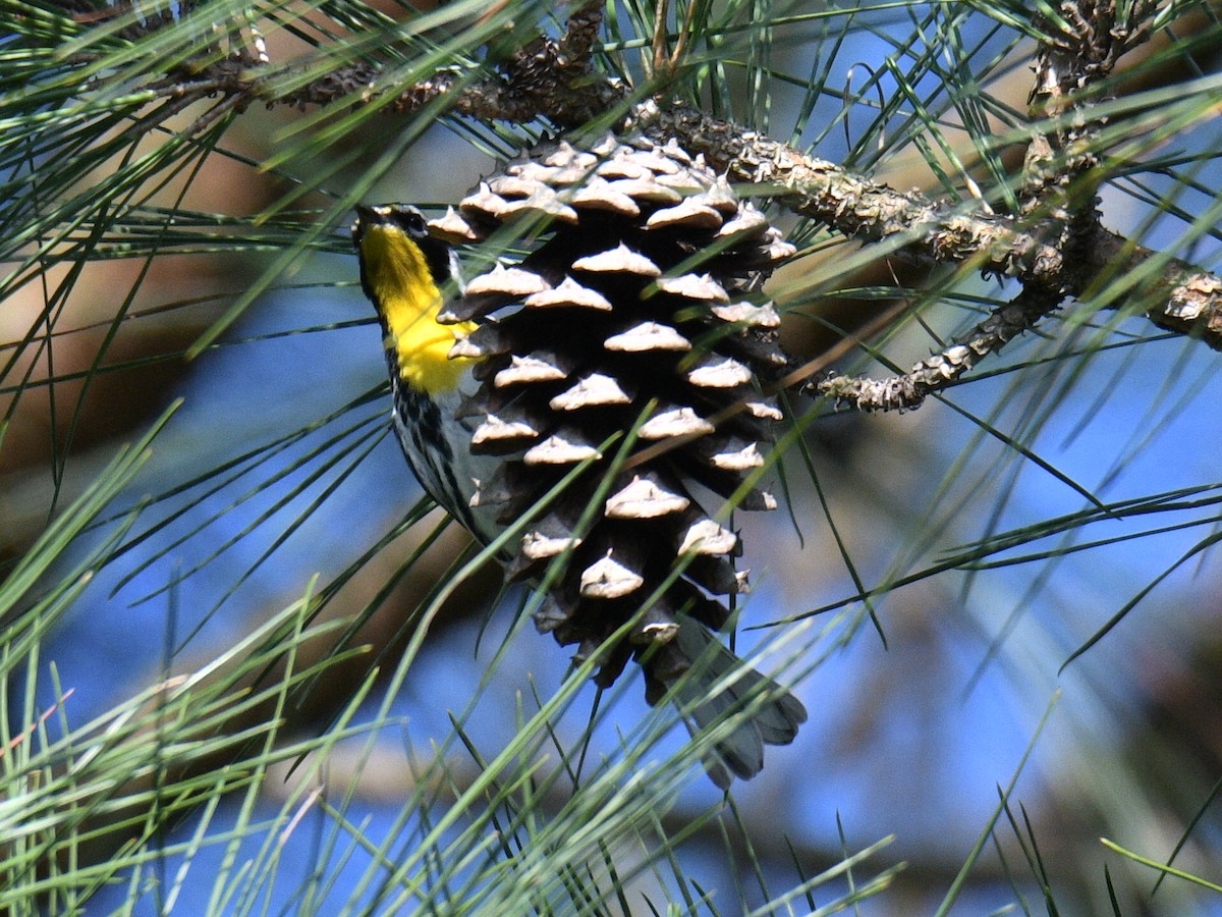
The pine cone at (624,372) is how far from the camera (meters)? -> The depth is 0.383 meters.
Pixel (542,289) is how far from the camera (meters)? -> The depth is 0.377 meters.
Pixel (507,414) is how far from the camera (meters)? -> The depth is 0.382 meters.
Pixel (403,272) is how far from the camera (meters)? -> The depth is 0.556 meters.
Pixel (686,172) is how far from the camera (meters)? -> The depth is 0.378 meters.
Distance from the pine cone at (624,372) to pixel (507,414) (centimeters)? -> I'd say 2.3 centimeters.
